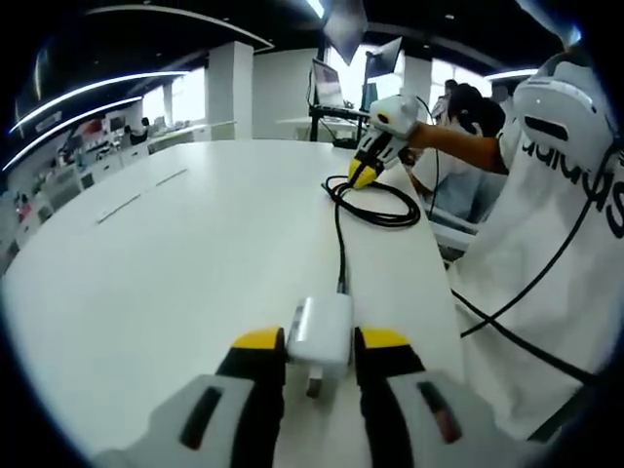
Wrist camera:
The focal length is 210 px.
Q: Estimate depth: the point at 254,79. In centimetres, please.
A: 408.3 centimetres
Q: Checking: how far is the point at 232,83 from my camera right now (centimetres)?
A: 318.9 centimetres
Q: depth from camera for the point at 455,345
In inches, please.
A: 4.7 inches
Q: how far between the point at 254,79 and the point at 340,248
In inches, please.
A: 229.6 inches
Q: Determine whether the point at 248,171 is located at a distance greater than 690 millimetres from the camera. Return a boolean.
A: false
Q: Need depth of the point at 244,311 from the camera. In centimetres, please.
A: 14.8 centimetres
